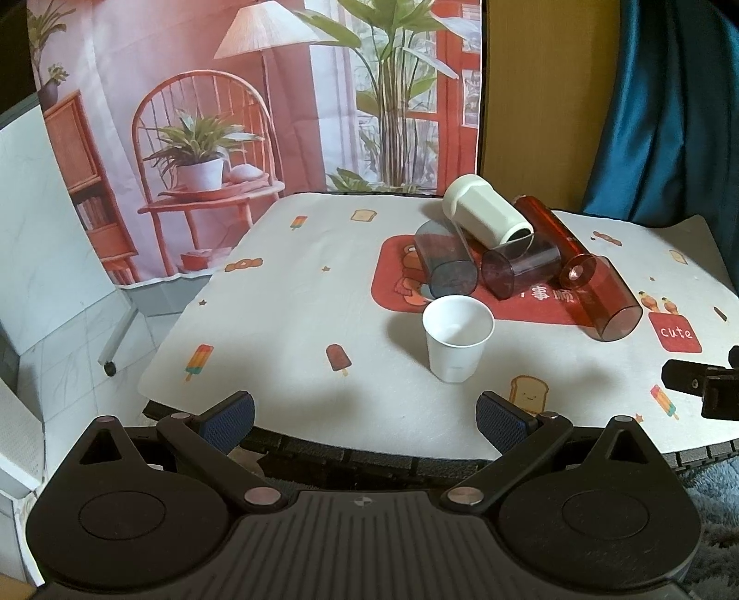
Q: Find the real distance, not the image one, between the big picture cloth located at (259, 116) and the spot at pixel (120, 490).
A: Roughly 81.9 centimetres.
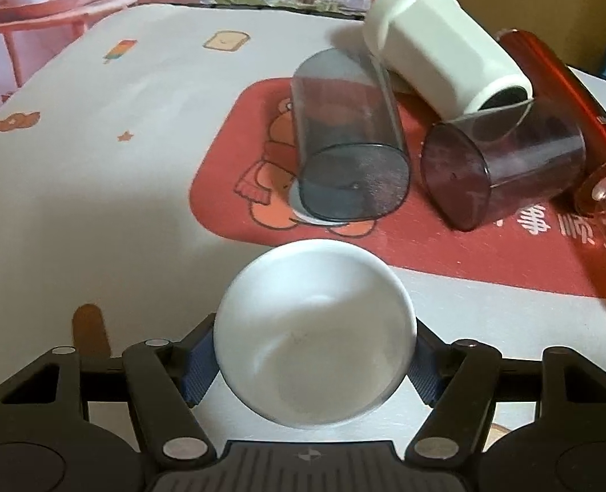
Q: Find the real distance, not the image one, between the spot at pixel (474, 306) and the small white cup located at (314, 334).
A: Roughly 11.5 centimetres.
